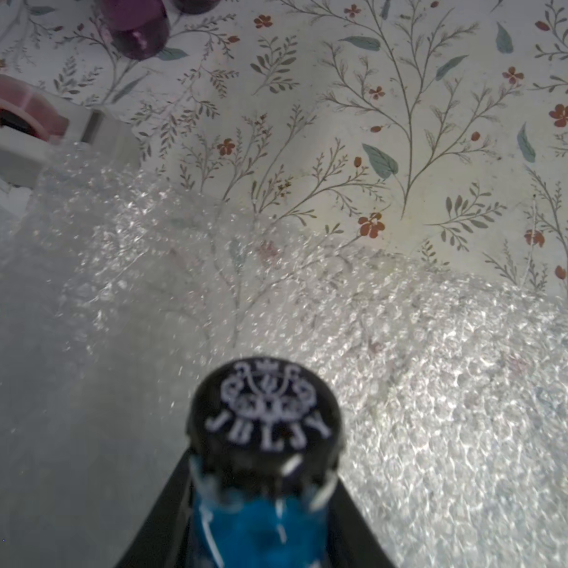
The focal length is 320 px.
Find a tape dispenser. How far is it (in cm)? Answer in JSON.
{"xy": [13, 119], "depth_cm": 21.8}
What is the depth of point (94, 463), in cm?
19.6
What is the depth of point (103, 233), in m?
0.242
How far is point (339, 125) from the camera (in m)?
0.248
